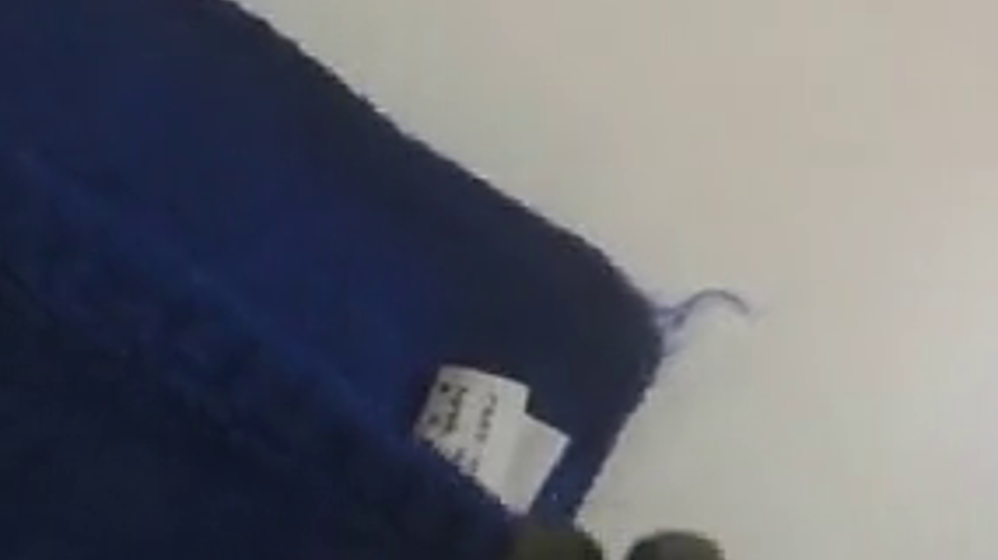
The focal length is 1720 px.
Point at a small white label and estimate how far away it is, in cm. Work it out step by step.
Position in the image: (477, 421)
Opposite edges: (435, 383), (549, 470)
Size in the image = sqrt((549 - 435)**2 + (470 - 383)**2) = 143 px
Actual size ~ 2.0 cm
Depth = focal length * actual size / size in the image = 1720 * 2.0 / 143 = 24.1 cm
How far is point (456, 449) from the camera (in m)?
0.23
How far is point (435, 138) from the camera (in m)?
0.24
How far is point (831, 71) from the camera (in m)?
0.27
